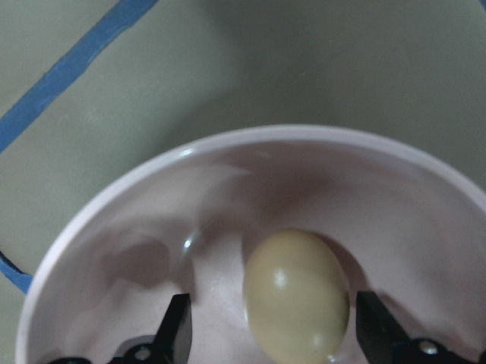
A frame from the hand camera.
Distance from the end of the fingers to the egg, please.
approx. 33 mm
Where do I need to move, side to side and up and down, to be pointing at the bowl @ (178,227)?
left: 41 mm and up: 39 mm
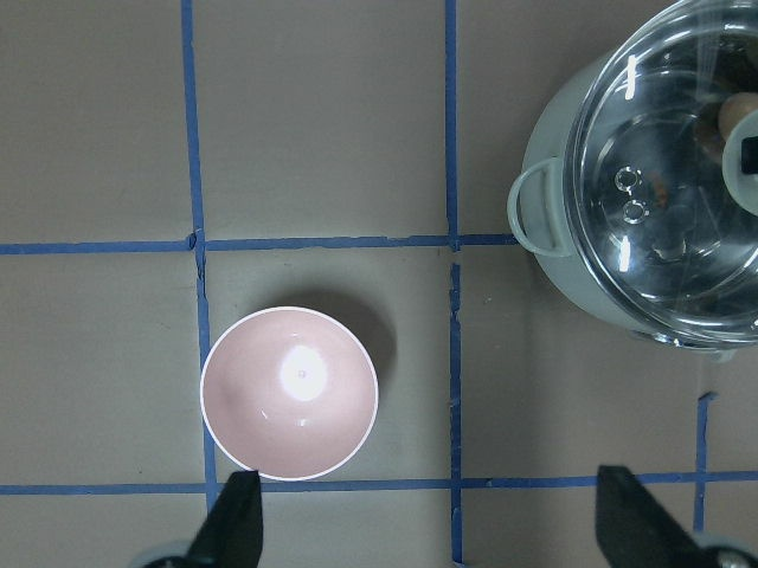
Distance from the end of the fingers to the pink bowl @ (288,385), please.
approx. 378 mm
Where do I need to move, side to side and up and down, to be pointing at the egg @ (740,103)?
right: 272 mm and up: 171 mm
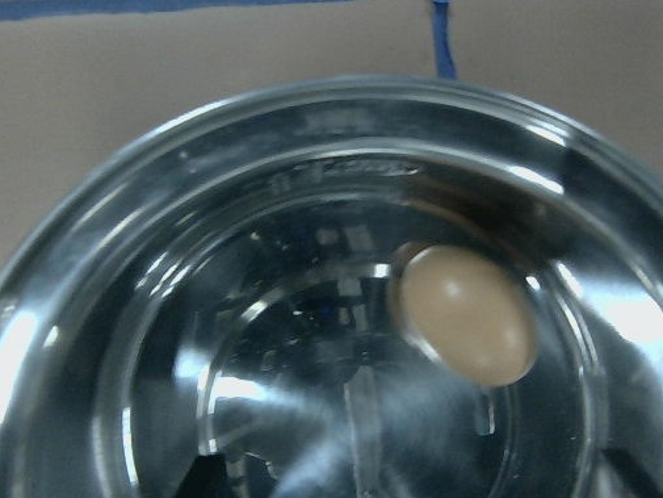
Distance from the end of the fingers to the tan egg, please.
approx. 82 mm
